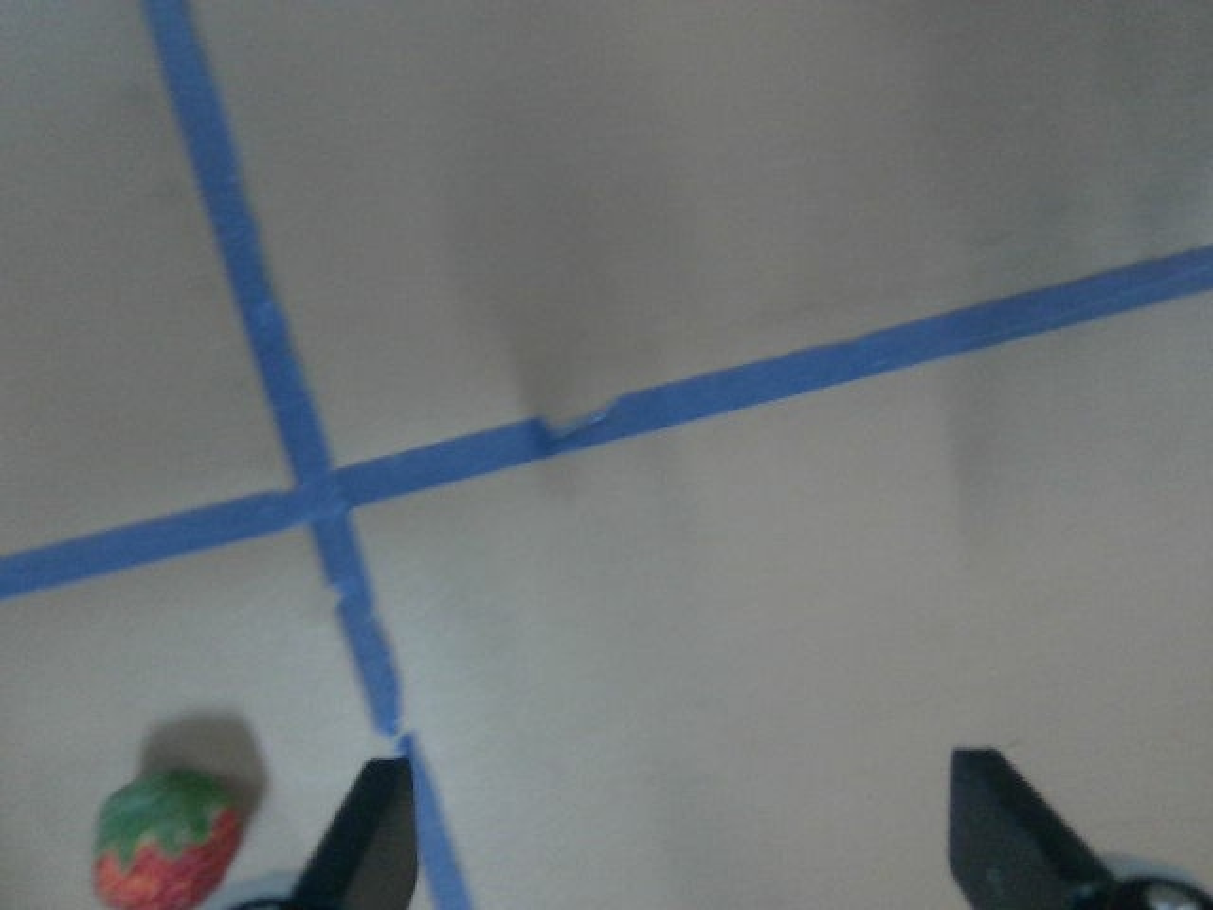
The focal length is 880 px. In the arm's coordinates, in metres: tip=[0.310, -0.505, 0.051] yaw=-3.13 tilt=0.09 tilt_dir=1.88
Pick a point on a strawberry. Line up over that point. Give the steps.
Strawberry: pixel (171, 825)
Where the gripper would land: (654, 650)
Gap right in the image ≈ -0.110 m
Gap up in the image ≈ -0.028 m
Image right, in the arm's axes = (cos(yaw), sin(yaw)) = (cos(-3.13), sin(-3.13)) = (-1.000, -0.012)
Image up, in the arm's axes = (-sin(yaw), cos(yaw)) = (0.012, -1.000)
Move = gap right × image right + gap up × image up = -0.110 × (-1.000, -0.012) + (-0.028) × (0.012, -1.000) = (0.110, 0.029) m
Goal = tip + move = (0.310, -0.505) + (0.110, 0.029) = (0.420, -0.476) m
Length of the move = √(0.110² + 0.029²) = 0.114 m
Lined up before moving (within 0.02 m)? 0.114 ≥ 0.02, so no
